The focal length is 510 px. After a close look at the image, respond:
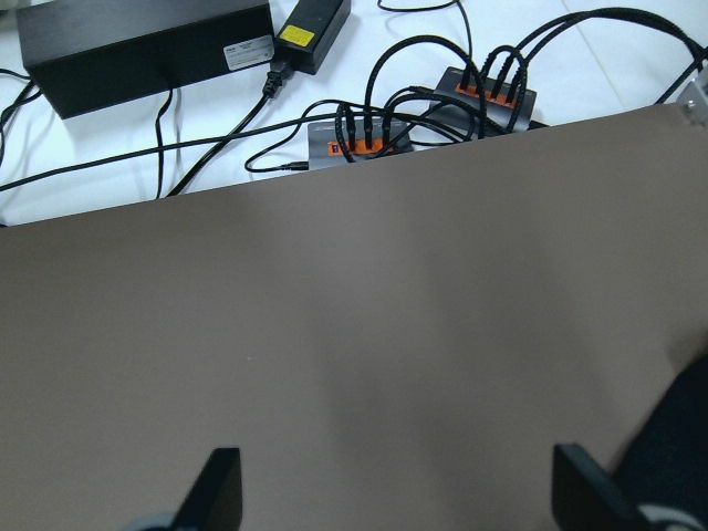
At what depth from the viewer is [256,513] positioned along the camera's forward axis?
28.2 centimetres

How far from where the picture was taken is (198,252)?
35.9 cm

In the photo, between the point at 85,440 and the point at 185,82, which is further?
the point at 185,82

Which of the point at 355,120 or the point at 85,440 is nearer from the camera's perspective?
the point at 85,440

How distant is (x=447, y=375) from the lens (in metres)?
0.312

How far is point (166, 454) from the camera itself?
0.302 metres

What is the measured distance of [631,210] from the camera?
1.218 ft

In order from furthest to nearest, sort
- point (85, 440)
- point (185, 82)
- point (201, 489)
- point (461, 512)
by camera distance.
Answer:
point (185, 82)
point (85, 440)
point (461, 512)
point (201, 489)

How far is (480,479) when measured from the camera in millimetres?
283

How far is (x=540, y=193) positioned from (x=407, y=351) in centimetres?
15.9

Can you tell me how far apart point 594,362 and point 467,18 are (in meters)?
0.424

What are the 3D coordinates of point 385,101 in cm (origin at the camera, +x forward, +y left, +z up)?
(51.4, -3.1, 16.7)

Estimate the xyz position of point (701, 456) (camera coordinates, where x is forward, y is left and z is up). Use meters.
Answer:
(0.290, -0.197, -0.107)

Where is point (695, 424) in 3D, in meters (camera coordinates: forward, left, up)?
(0.300, -0.200, -0.091)

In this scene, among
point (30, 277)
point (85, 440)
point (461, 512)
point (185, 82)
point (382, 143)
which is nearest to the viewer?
point (461, 512)

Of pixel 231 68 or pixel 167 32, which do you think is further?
pixel 231 68

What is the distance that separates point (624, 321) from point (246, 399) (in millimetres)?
244

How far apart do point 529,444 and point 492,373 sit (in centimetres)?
4.4

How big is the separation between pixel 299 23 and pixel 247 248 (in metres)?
0.296

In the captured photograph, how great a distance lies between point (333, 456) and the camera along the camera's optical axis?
29.0 centimetres

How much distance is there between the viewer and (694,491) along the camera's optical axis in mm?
284

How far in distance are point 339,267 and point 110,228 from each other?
17.4cm

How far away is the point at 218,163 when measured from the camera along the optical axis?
1.607 ft
